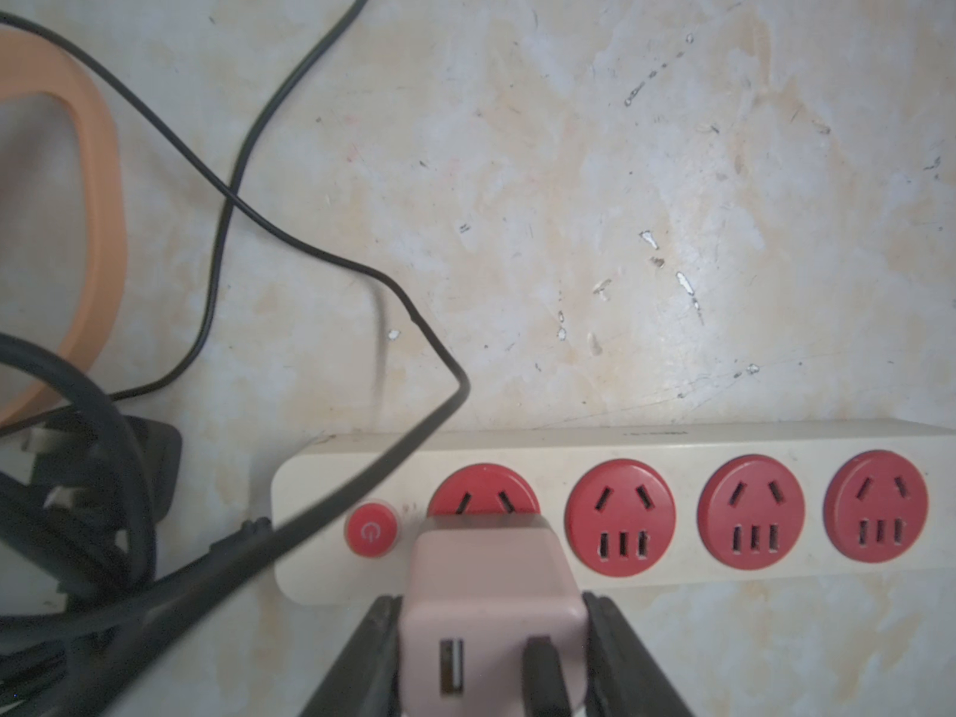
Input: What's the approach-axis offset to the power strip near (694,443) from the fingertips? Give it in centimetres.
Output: about 4.9 cm
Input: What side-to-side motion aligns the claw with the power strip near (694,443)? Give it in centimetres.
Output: 7.1 cm to the right
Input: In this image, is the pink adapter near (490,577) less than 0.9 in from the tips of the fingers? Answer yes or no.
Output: yes
